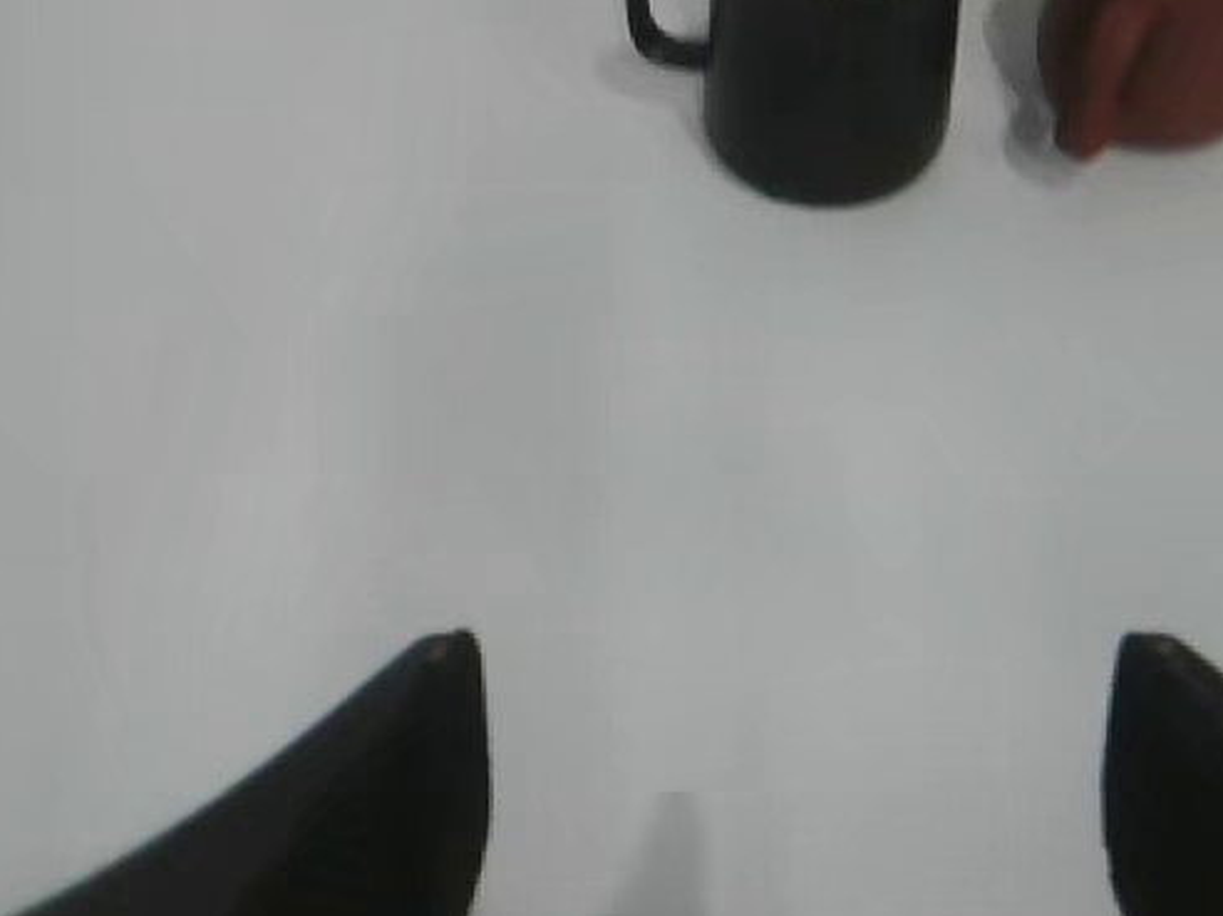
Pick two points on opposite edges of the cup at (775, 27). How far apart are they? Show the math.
Actual size ≈ 11.5 cm
Opposite edges: (631, 27), (956, 27)
Size in the image = 956 − 631 = 325 px
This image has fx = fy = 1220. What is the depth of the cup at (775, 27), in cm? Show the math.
Depth = focal length × actual size / size in the image = 1220 × 11.5 / 325 = 43.2 cm
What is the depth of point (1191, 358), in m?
0.388
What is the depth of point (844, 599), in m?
0.329
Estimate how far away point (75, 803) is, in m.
0.289
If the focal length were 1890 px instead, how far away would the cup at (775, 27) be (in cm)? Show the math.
Depth = focal length × actual size / size in the image = 1890 × 11.5 / 325 = 66.9 cm
